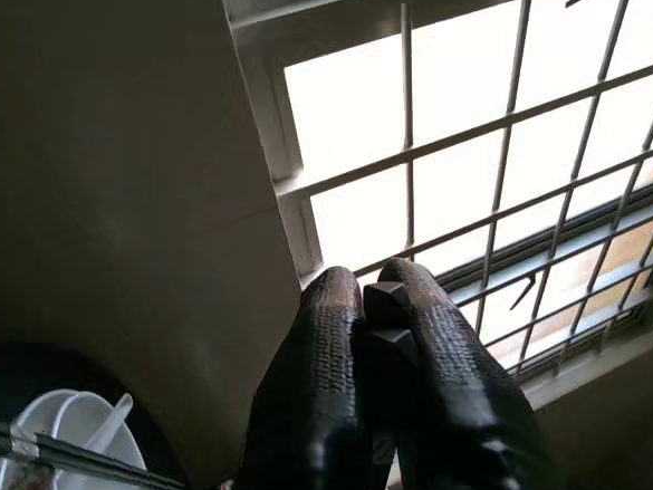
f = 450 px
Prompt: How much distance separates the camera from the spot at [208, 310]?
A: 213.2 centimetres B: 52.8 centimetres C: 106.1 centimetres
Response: B

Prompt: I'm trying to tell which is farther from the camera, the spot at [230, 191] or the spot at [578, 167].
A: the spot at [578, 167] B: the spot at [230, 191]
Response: A

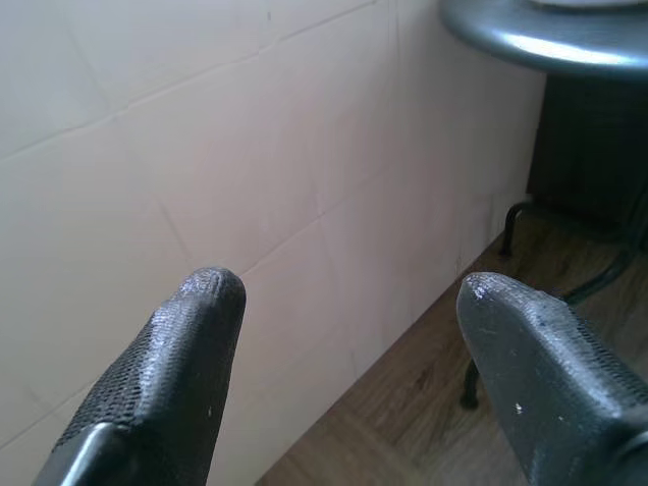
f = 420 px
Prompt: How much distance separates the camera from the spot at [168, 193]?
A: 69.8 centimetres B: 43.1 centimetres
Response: B

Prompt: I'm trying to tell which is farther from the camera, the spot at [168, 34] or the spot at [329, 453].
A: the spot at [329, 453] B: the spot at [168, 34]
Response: A

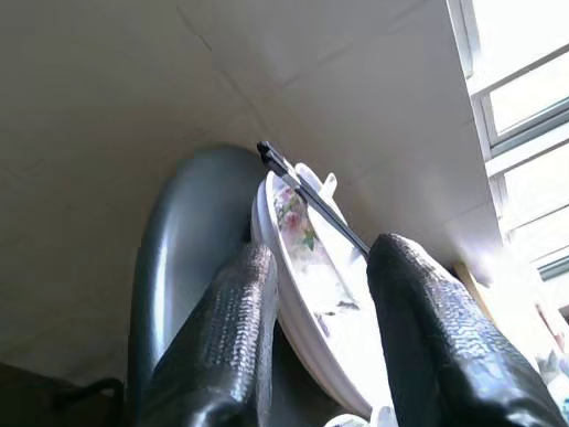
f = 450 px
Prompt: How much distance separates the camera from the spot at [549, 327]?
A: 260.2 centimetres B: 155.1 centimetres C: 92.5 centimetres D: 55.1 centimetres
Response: C

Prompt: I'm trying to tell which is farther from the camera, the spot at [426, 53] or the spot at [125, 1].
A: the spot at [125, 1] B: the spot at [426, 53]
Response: B

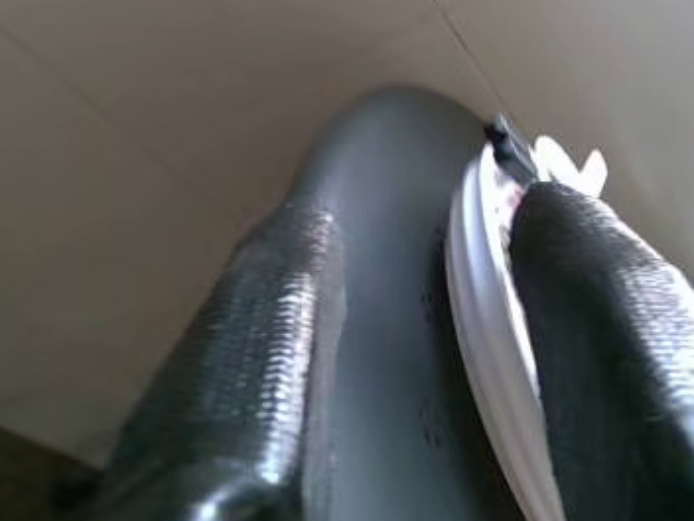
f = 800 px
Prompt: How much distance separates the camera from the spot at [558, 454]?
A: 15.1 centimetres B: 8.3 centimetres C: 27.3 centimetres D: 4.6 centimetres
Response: B

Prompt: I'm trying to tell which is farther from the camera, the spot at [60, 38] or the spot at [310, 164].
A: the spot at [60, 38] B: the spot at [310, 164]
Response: A

